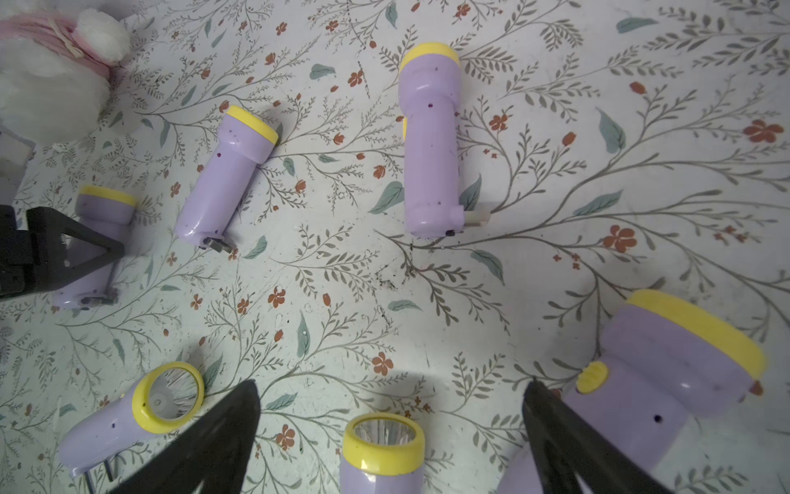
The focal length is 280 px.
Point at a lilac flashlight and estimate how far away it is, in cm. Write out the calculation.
Position in the image: (248, 138)
Edge pixels: (199, 246), (254, 115)
Apparent span = √((254 - 199)² + (246 - 115)²) = 142 px
Real span ≈ 11.9 cm
Distance = focal length × real span / apparent span = 280 × 11.9 / 142 = 23.5 cm
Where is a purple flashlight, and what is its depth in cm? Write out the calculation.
Position in the image: (429, 86)
Edge pixels: (414, 47), (450, 235)
Apparent span = √((450 - 414)² + (235 - 47)²) = 191 px
Real span ≈ 12.4 cm
Distance = focal length × real span / apparent span = 280 × 12.4 / 191 = 18.2 cm
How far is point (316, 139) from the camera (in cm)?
26.3
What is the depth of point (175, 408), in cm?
21.5
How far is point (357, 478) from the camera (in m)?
0.14
